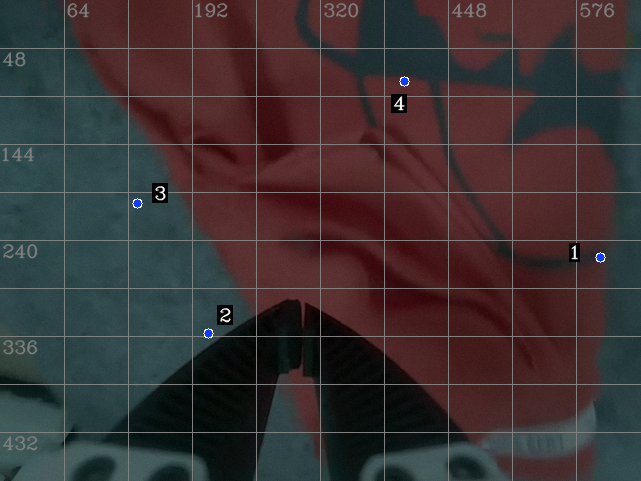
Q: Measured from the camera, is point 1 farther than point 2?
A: Nope
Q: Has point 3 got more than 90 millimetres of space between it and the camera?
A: Yep
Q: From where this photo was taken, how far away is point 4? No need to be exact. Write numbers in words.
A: One hundred twenty-eight millimetres
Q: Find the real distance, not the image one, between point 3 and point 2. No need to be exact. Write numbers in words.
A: Sixty millimetres
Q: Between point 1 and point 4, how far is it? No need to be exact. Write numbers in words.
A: Eighty millimetres
